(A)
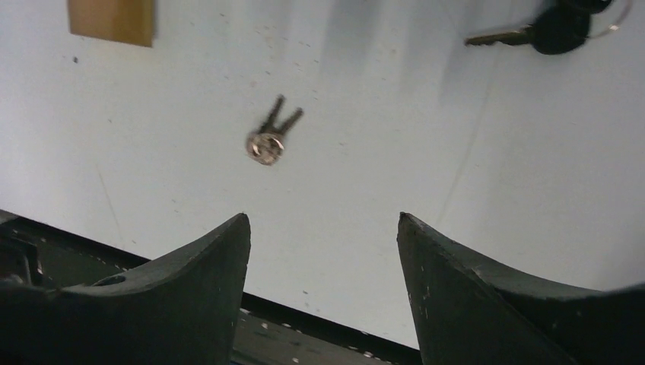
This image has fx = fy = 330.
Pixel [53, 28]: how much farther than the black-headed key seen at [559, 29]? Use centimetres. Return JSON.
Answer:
{"answer_cm": 7.3}
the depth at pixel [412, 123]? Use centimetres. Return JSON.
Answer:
{"answer_cm": 19.0}
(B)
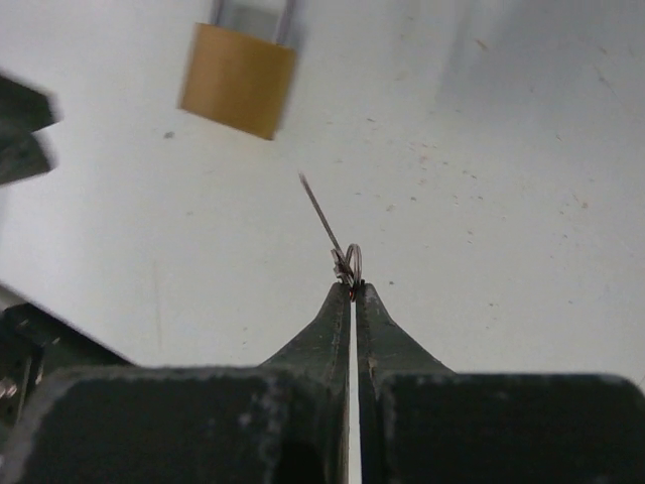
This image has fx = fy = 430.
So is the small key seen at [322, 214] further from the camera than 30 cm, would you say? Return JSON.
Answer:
{"answer": false}
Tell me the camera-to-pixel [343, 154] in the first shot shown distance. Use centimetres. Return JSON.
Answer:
{"answer_cm": 20.6}
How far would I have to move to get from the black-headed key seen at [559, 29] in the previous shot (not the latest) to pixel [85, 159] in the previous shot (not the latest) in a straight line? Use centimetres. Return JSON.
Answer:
{"answer_cm": 32.3}
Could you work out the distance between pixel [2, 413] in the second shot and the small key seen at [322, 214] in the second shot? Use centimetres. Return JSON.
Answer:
{"answer_cm": 29.6}
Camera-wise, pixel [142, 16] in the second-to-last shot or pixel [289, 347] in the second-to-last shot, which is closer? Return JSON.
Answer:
{"answer": "pixel [142, 16] in the second-to-last shot"}
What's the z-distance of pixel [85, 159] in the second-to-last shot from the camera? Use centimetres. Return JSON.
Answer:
{"answer_cm": 25.6}
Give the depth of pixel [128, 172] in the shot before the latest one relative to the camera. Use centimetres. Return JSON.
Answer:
{"answer_cm": 25.0}
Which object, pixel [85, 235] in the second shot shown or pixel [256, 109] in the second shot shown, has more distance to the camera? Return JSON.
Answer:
{"answer": "pixel [85, 235] in the second shot shown"}
